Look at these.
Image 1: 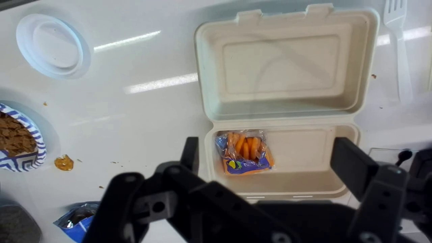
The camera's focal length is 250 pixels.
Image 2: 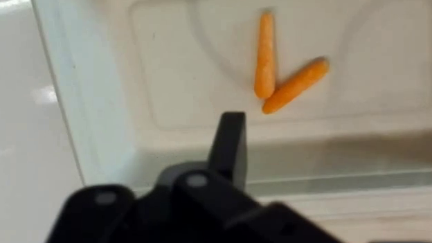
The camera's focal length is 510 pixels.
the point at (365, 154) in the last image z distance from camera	28 cm
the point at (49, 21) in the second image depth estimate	26 cm
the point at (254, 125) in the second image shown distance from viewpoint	29 cm
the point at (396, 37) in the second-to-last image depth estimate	33 cm
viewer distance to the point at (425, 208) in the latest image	26 cm
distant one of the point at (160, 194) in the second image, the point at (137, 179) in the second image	the point at (137, 179) in the second image
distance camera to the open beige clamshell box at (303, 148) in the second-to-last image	44 cm
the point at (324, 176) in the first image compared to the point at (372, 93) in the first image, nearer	the point at (372, 93) in the first image
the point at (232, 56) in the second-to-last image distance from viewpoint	36 cm
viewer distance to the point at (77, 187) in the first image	54 cm
